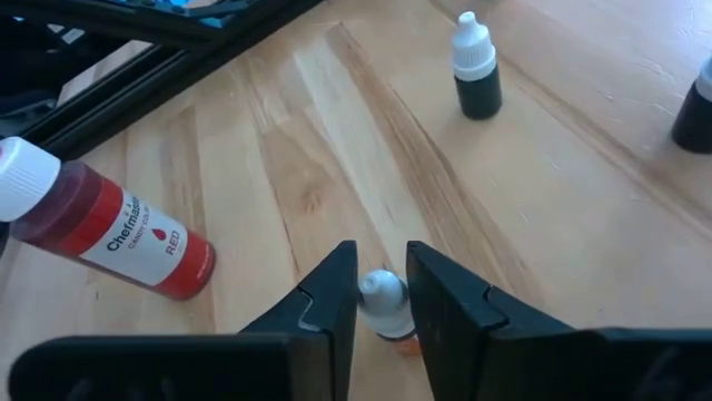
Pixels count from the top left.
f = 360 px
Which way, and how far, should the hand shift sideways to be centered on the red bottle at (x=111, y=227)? 10.5 cm to the left.
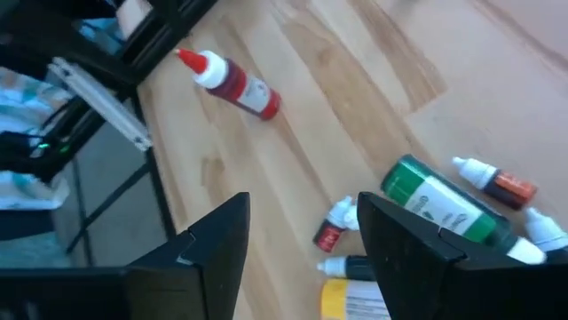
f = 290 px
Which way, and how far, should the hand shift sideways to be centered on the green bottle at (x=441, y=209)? 8.9 cm to the right.
